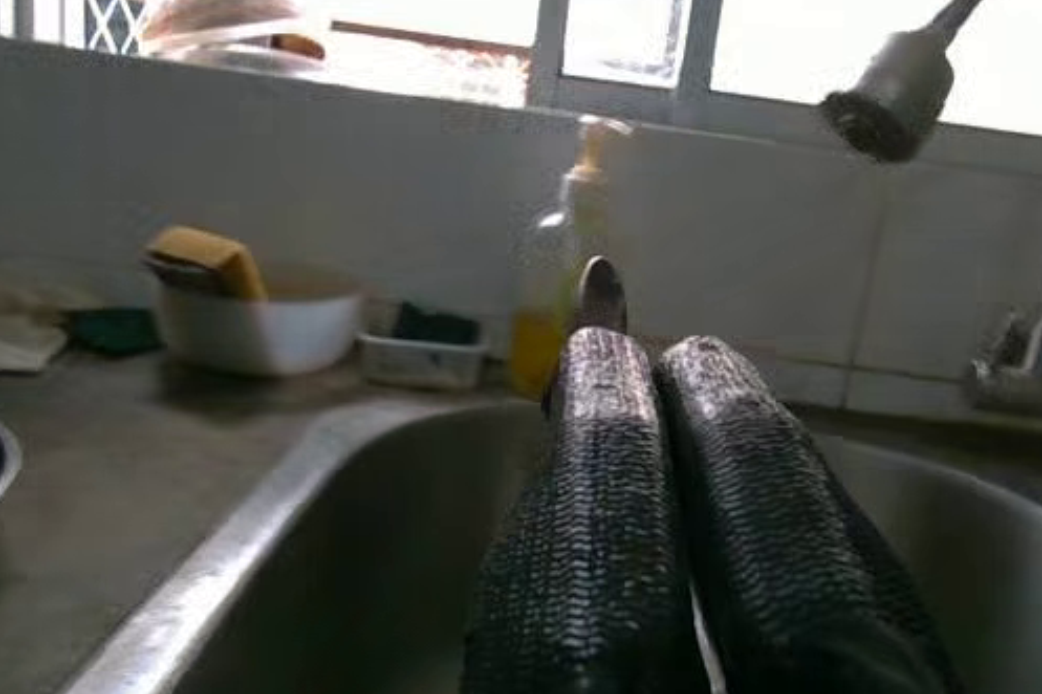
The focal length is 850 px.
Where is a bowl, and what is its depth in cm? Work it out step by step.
Location: (296, 332)
Opposite edges: (158, 320), (361, 320)
Apparent size = 361 − 158 = 203 px
Actual size ≈ 12.2 cm
Distance = focal length × actual size / apparent size = 850 × 12.2 / 203 = 51.1 cm
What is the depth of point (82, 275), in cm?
62.5
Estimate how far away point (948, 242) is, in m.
0.60
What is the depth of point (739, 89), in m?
0.67
